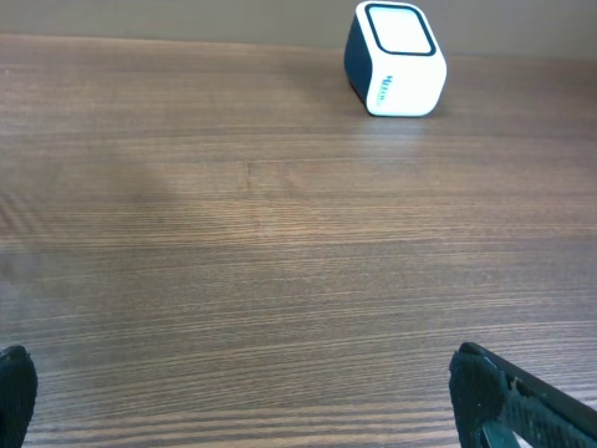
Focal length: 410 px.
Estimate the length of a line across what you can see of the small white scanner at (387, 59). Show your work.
Real span: about 11.4 cm
Opposite edges: (345, 59), (443, 59)
Span in the image = 443 - 345 = 98 px
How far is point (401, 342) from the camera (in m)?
0.258
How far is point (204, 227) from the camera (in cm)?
31.3
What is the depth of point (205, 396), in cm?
22.2
